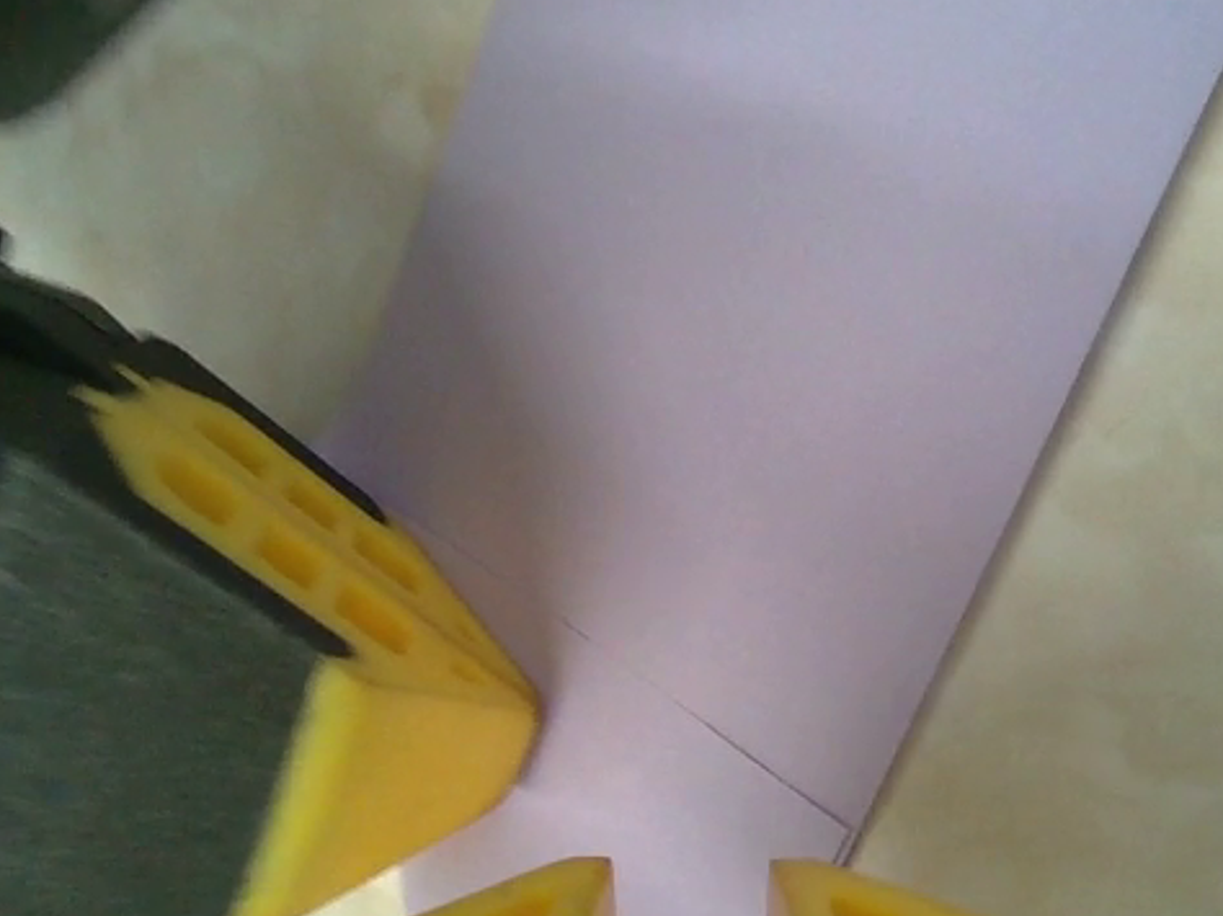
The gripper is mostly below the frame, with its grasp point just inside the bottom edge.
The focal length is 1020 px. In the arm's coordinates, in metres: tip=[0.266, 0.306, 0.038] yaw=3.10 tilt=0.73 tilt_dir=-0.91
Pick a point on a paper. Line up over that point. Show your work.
Paper: at (803, 179)
Going straight down, the gripper lands at: (811, 849)
Gap right in the image ~ 0.002 m
Gap up in the image ~ 0.078 m
Image right, in the arm's axes = (cos(yaw), sin(yaw)) = (cos(3.10), sin(3.10)) = (-0.999, 0.042)
Image up, in the arm's axes = (-sin(yaw), cos(yaw)) = (-0.042, -0.999)
Move = gap right * image right + gap up * image up = 0.002 * (-0.999, 0.042) + 0.078 * (-0.042, -0.999) = (-0.005, -0.078) m
Goal = tip + move = (0.266, 0.306) + (-0.005, -0.078) = (0.261, 0.228) m
Distance to move = sqrt((-0.005)**2 + (-0.078)**2) = 0.078 m
Lined up already (within 0.02 m)? 0.078 >= 0.02, so no
